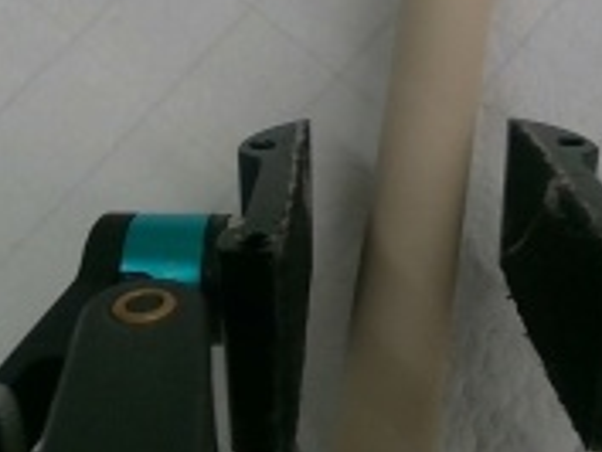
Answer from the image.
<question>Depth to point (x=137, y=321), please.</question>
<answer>That's 6.6 cm.</answer>
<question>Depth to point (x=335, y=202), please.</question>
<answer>That's 11.6 cm.</answer>
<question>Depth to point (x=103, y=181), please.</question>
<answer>That's 12.0 cm.</answer>
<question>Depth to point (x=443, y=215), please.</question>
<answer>That's 9.2 cm.</answer>
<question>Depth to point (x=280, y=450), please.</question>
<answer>That's 7.7 cm.</answer>
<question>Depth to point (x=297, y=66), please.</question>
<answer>That's 12.1 cm.</answer>
